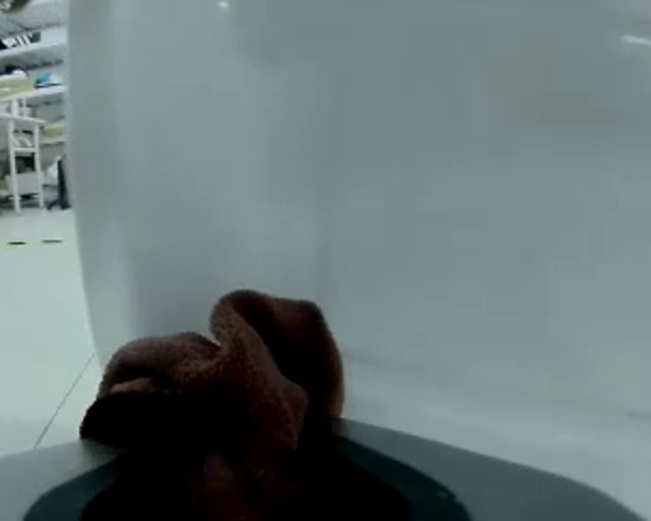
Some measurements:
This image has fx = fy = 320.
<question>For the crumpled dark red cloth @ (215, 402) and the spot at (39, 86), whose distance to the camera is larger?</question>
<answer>the spot at (39, 86)</answer>
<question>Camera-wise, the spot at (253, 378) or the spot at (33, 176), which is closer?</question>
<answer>the spot at (253, 378)</answer>
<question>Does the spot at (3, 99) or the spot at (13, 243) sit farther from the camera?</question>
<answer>the spot at (3, 99)</answer>
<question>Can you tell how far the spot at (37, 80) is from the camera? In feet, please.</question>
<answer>6.0 ft</answer>
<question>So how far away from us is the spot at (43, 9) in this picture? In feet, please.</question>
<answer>5.5 ft</answer>
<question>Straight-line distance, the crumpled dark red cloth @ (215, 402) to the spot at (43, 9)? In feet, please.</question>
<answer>11.9 ft</answer>
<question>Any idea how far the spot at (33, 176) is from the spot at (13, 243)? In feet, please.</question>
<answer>5.1 ft</answer>
